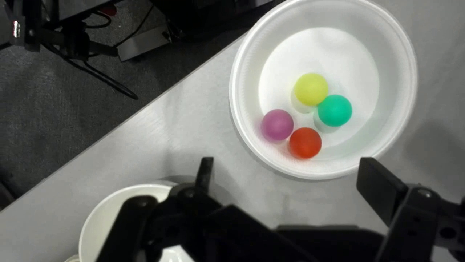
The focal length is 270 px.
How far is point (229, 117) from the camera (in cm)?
35.7
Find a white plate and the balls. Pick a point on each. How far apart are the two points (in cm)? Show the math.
White plate: at (347, 51), depth ≈ 33.6 cm
Balls: at (335, 110), depth ≈ 31.6 cm
Gap across the image ≈ 7.9 cm
Depth gap = 33.6 - 31.6 = 2.0 cm
Total distance = √(gap across the image² + depth gap²) = √(7.9² + 2.0²) = 8.1 cm
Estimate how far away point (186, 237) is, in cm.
11.7
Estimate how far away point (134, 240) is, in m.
0.088
